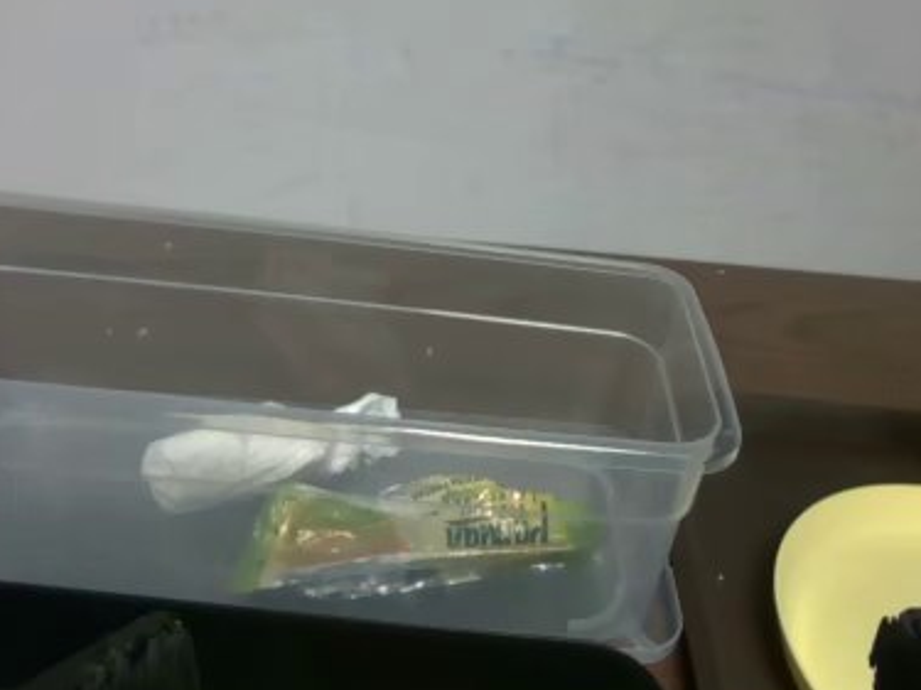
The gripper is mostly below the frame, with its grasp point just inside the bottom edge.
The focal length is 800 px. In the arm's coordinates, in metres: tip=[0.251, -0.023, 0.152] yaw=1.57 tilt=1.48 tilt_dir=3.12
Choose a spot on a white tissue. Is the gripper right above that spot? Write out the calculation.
White tissue: pixel (209, 467)
Going straight down, the gripper lands: below the picture
Error right in the picture ≈ -0.089 m
Error up in the picture ≈ 0.135 m
Picture right, in the arm's axes = (cos(yaw), sin(yaw)) = (cos(1.57), sin(1.57)) = (0.001, 1.000)
Picture up, in the arm's axes = (-sin(yaw), cos(yaw)) = (-1.000, 0.001)
Move = error right * picture right + error up * picture up = -0.089 * (0.001, 1.000) + 0.135 * (-1.000, 0.001) = (-0.135, -0.089) m
Goal = tip + move = (0.251, -0.023) + (-0.135, -0.089) = (0.116, -0.112) m
Length of the move = sqrt((-0.135)^2 + (-0.089)^2) = 0.162 m
Lined up (within 0.02 m)? 0.162 >= 0.02, so no
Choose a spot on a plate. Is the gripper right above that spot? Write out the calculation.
Plate: pixel (897, 546)
Going straight down, the gripper lands: below the picture
Error right in the picture ≈ 0.189 m
Error up in the picture ≈ 0.203 m
Picture right, in the arm's axes = (cos(yaw), sin(yaw)) = (cos(1.57), sin(1.57)) = (0.001, 1.000)
Picture up, in the arm's axes = (-sin(yaw), cos(yaw)) = (-1.000, 0.001)
Move = error right * picture right + error up * picture up = 0.189 * (0.001, 1.000) + 0.203 * (-1.000, 0.001) = (-0.203, 0.189) m
Goal = tip + move = (0.251, -0.023) + (-0.203, 0.189) = (0.048, 0.166) m
Length of the move = sqrt((-0.203)^2 + 0.189^2) = 0.277 m
Lined up (within 0.02 m)? 0.277 >= 0.02, so no
